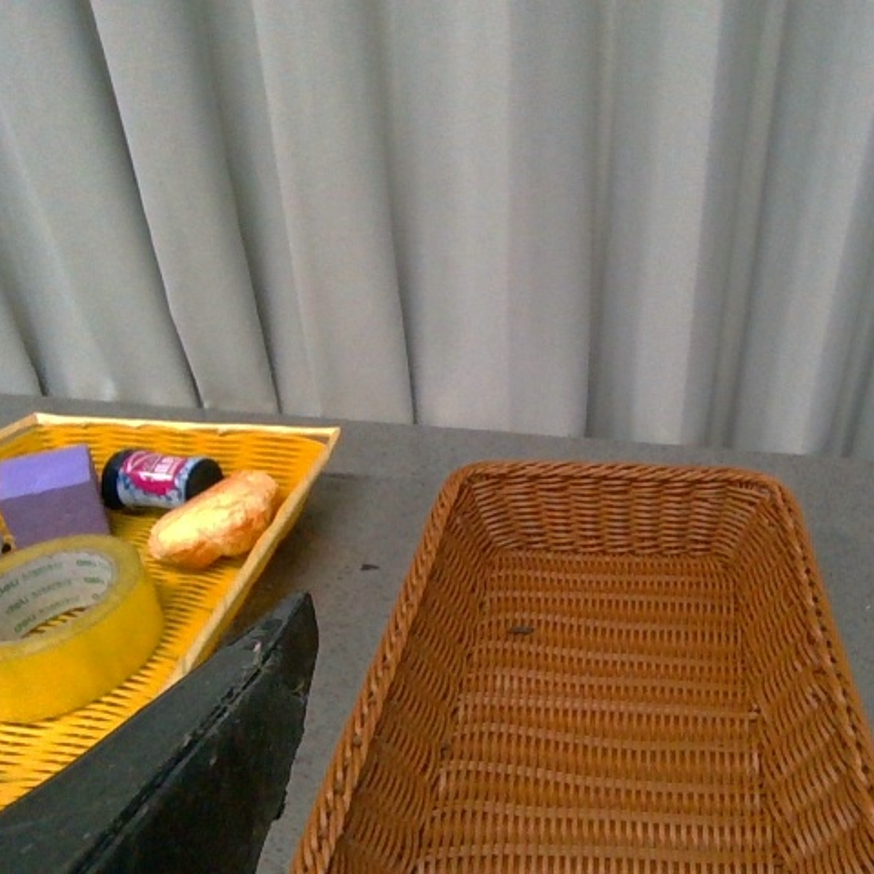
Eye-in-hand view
- Compared with the right side of the image, does the left side show less or more of the tape?
- more
- Suppose the basket at (607, 687) gets flicked horizontally so it leaves the picture as soon as possible. Does it go right or left?
- right
- From the camera's view, to sweep the tape away from the gripper, do you sweep to the left?
- yes
- If the basket at (607, 687) must leave the photo by the nearest side, which way does it travel, right or left?
- right
